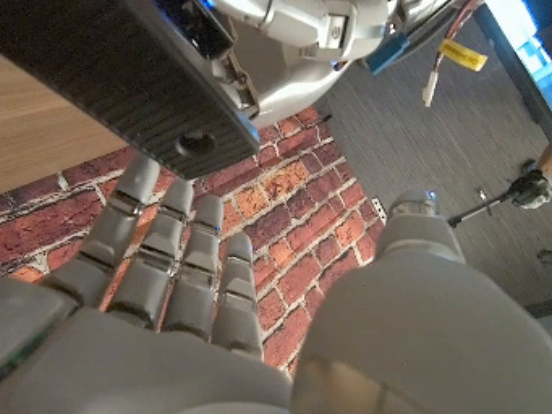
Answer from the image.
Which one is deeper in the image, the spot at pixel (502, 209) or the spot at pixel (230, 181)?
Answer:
spot at pixel (502, 209)
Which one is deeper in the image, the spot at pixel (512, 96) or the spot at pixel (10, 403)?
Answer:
spot at pixel (512, 96)
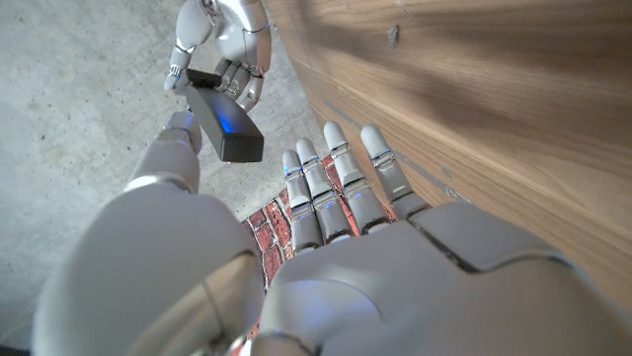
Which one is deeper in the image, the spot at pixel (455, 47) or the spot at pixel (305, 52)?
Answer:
spot at pixel (305, 52)
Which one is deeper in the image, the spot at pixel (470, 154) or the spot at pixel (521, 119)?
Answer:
spot at pixel (470, 154)
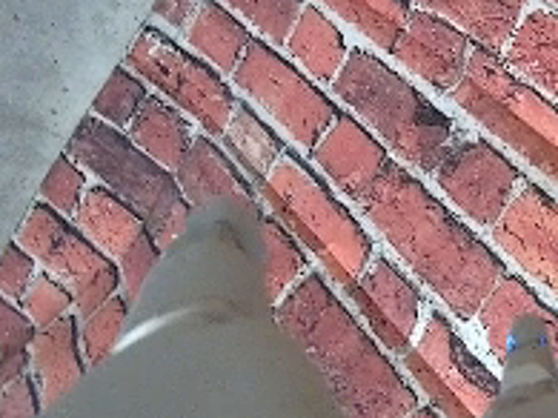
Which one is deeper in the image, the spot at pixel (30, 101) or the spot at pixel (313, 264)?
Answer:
spot at pixel (30, 101)
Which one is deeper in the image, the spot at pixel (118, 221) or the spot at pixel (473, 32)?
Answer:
spot at pixel (118, 221)
